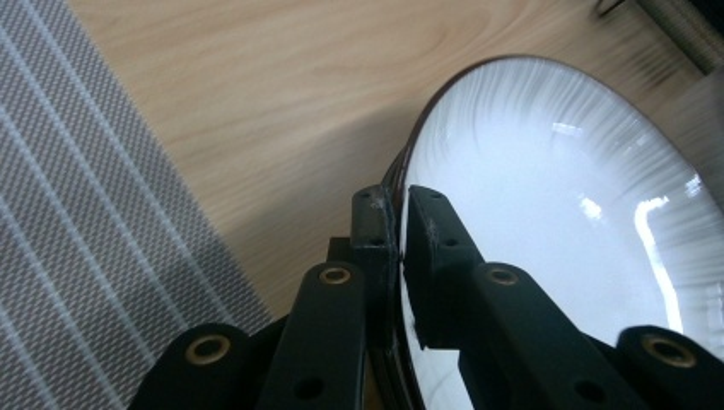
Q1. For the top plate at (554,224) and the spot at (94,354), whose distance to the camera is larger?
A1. The top plate at (554,224)

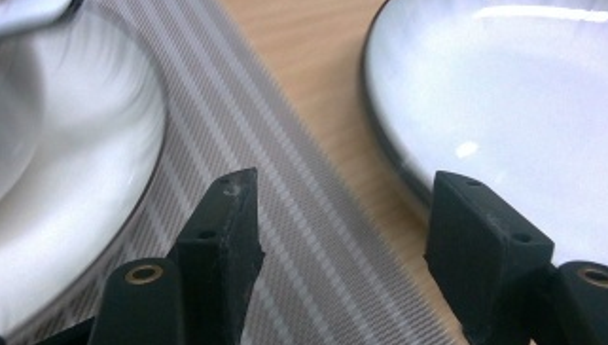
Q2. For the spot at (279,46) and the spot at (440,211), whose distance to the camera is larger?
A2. The spot at (279,46)

